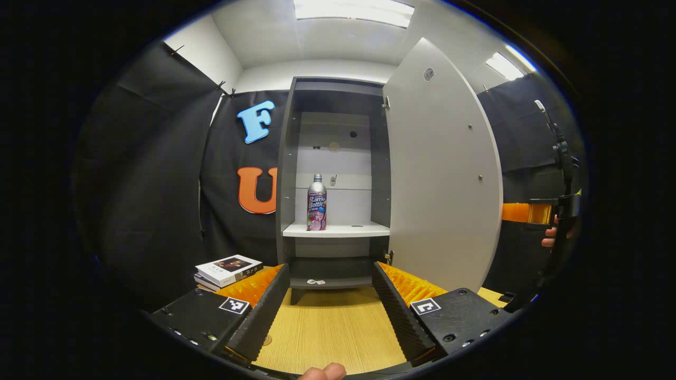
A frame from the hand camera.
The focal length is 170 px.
1. Estimate how far from the lens the cabinet door near [443, 169] is. (in cm)
28.1
2. Where along the depth axis is the bottle near [317, 202], counting from the camera, in cm?
51.7
3. How much deeper does the point at [220, 157] sit in the image than the point at [315, 78], in cm?
34.2
4. From where this photo was taken, how far away is the point at [440, 282], in cm?
24.6
5. How much distance separates the camera from the point at [313, 91], in cm?
52.6
6. How far back from the lens is the point at [278, 226], in cm?
46.0
7. How far is the point at [279, 129] from me, looking through this camera, in cm?
96.8
8. From this vantage point, how far off is the point at [380, 307], in cm?
46.0
